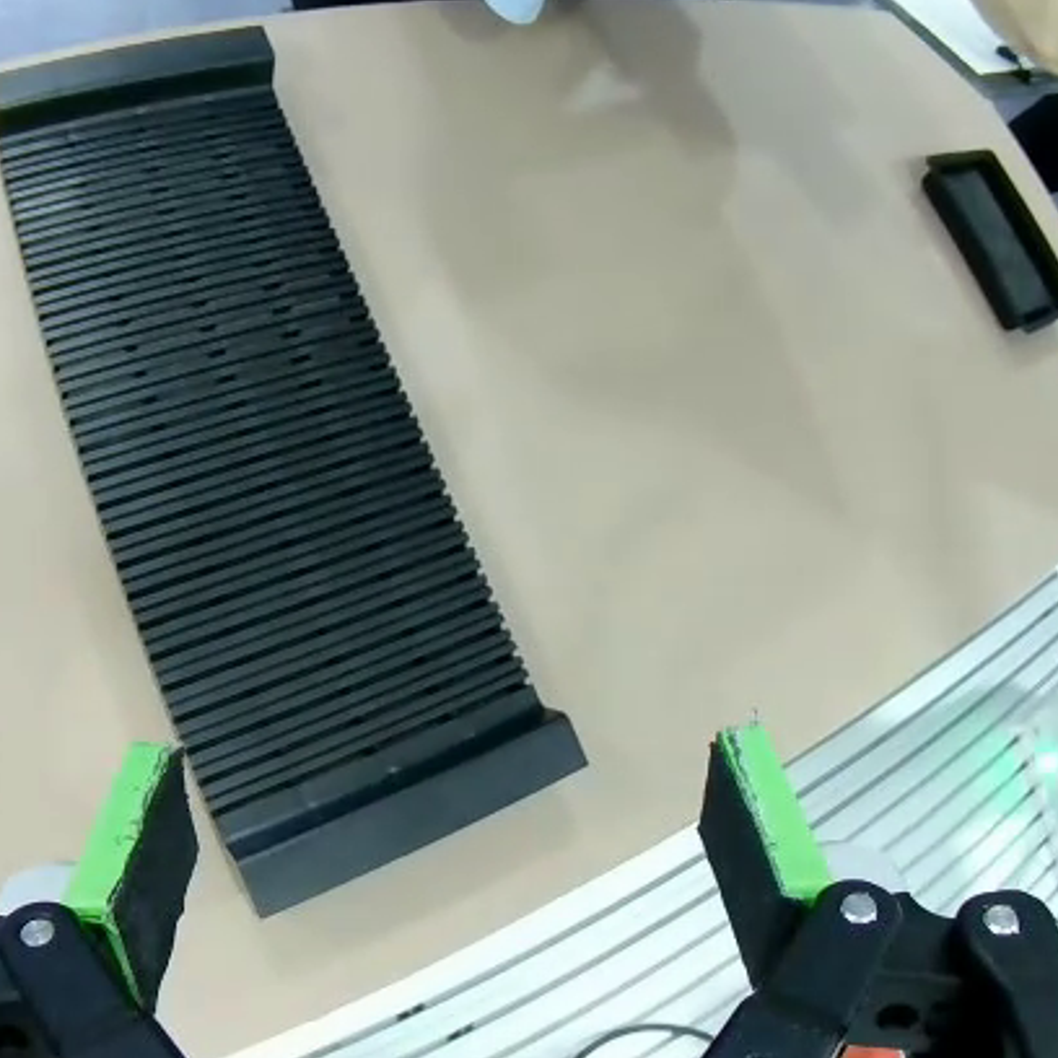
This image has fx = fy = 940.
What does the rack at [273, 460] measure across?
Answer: 17.6 centimetres
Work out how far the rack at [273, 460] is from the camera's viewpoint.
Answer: It's 47.8 centimetres away.
